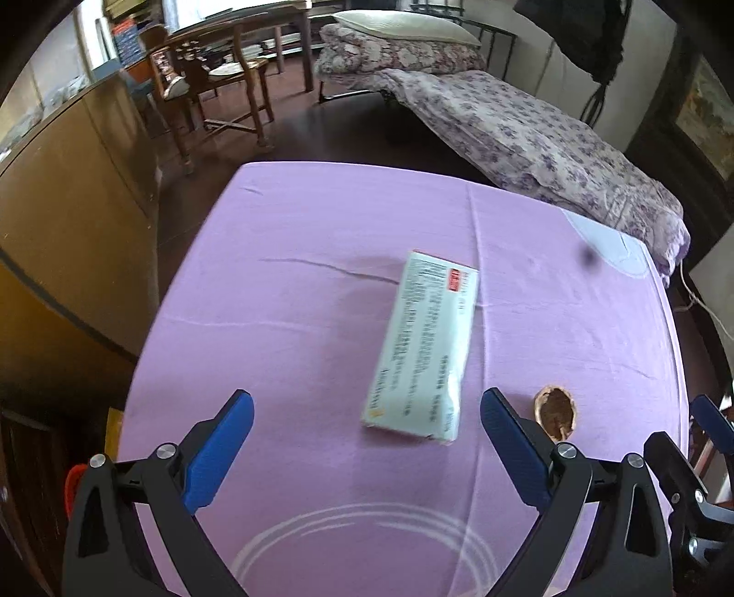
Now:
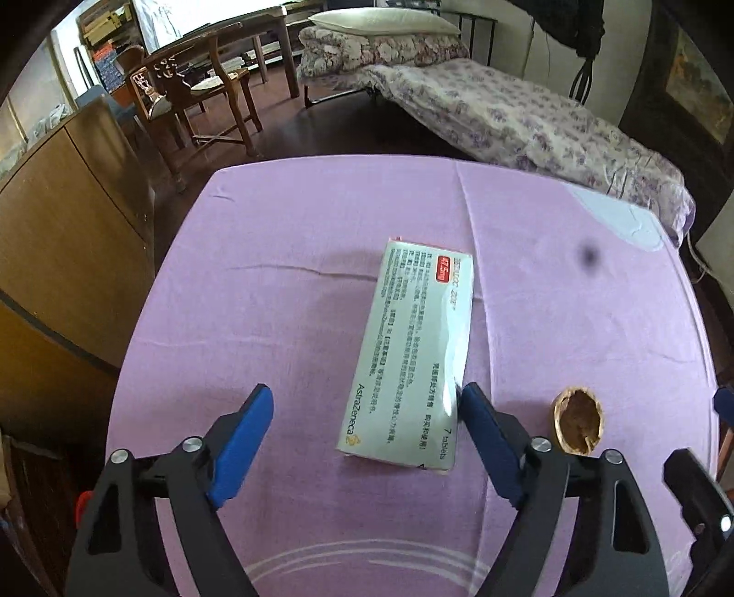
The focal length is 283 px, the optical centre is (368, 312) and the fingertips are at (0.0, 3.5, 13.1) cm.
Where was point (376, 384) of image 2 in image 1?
[396, 368]
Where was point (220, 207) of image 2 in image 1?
[250, 200]
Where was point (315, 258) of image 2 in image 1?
[342, 258]
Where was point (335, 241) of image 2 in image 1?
[360, 245]
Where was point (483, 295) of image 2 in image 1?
[484, 303]
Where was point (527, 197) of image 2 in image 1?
[529, 221]
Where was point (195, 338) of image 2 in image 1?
[226, 320]
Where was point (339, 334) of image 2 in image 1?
[364, 325]
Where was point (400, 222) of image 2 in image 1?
[417, 234]
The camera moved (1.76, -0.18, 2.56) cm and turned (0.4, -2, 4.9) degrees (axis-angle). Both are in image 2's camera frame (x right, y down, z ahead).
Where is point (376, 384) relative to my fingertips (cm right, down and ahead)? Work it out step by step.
Same point in image 1: (396, 368)
Lens distortion: small
Without the rotation = (396, 368) rotated by (-0.4, 2, -4.9) degrees = (411, 367)
Shift in x = 411 - 376 = 35 px
Pixels from centre = 411 - 368 = 43 px
Depth = (focal length · move right - pixels from centre · move ahead) / shift = (283 · 1.76 - 43 · 2.56) / 35 = (498.08 - 110.08) / 35 = 388 / 35 = 11.1 cm
Right of the camera = (x - centre x) · depth / focal length = (376 - 368) · 11.1 / 283 = 0.3 cm
Down from the camera = (y - centre y) · depth / focal length = (384 - 312) · 11.1 / 283 = 2.8 cm
Offset = (right, down, depth) - fingertips = (0.3, 2.8, 11.1) - (0.0, 3.5, 13.1) = (0.3, -0.7, -2.0) cm
Between the fingers? maybe
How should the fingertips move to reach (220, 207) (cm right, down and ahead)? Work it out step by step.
Same point in image 1: (250, 200)
Lens distortion: too large to triangulate
Depth by eye ≈ 19.5 cm
Right of the camera ≈ -11.9 cm
Down from the camera ≈ -8.5 cm
Offset = (right, down, depth) - fingertips = (-11.9, -8.5, 19.5) - (0.0, 3.5, 13.1) = (-11.9, -12.0, 6.4) cm
Between the fingers? no
